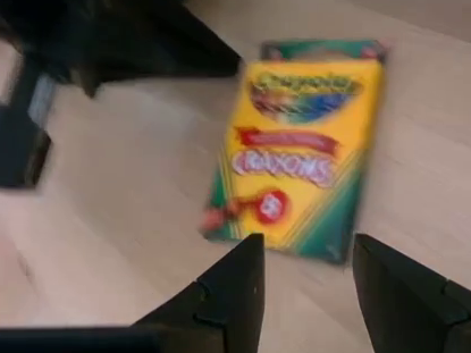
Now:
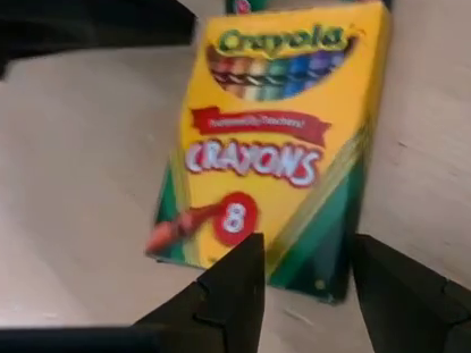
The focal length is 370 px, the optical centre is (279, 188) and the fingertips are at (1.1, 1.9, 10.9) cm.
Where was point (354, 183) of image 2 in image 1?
[356, 184]
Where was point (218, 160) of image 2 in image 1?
[256, 164]
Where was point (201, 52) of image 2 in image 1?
[243, 86]
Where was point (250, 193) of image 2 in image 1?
[280, 188]
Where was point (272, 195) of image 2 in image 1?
[297, 189]
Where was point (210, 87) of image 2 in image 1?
[251, 112]
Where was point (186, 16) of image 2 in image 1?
[234, 58]
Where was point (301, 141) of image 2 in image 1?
[319, 153]
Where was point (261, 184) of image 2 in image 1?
[289, 181]
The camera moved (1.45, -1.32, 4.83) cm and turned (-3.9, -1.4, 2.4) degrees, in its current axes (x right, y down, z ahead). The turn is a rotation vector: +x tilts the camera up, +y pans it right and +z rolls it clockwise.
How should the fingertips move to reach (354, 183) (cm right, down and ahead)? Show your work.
In image 1: (356, 184)
Lens distortion: small
Without the rotation = (356, 184) rotated by (3.9, 1.4, -2.4) degrees = (365, 155)
Parallax in y = 155 - 183 = -28 px
Pixels from centre = 155 - 188 = -33 px
Depth = (focal length × move down - pixels from centre × move ahead) / parallax = (370 × (-1.32) - (-33) × 4.83) / (-28) = (-488.4 - (-159.39)) / (-28) = -329.01 / (-28) = 11.8 cm
Right of the camera = (x - centre x) × depth / focal length = (354 - 279) × 11.8 / 370 = 2.4 cm
Down from the camera = (y - centre y) × depth / focal length = (183 - 188) × 11.8 / 370 = -0.2 cm
From the fingertips = (right, down, depth) - fingertips = (2.4, -0.2, 11.8) - (1.1, 1.9, 10.9) = (1.3, -2.1, 0.9) cm
Between the fingers? no
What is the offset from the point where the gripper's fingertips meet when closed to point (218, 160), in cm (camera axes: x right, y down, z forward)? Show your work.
In image 1: (256, 164)
Lens distortion: small
Without the rotation = (256, 164) rotated by (3.9, 1.4, -2.4) degrees = (263, 139)
Parallax in x = 263 - 218 = 45 px
Pixels from centre = 263 - 279 = -16 px
Depth = (focal length × move right - pixels from centre × move ahead) / parallax = (370 × 1.45 - (-16) × 4.83) / 45 = (536.5 - (-77.28)) / 45 = 613.78 / 45 = 13.6 cm
Right of the camera = (x - centre x) × depth / focal length = (218 - 279) × 13.6 / 370 = -2.2 cm
Down from the camera = (y - centre y) × depth / focal length = (160 - 188) × 13.6 / 370 = -1.0 cm
From the fingertips = (right, down, depth) - fingertips = (-2.2, -1.0, 13.6) - (1.1, 1.9, 10.9) = (-3.3, -2.9, 2.7) cm
Between the fingers? no
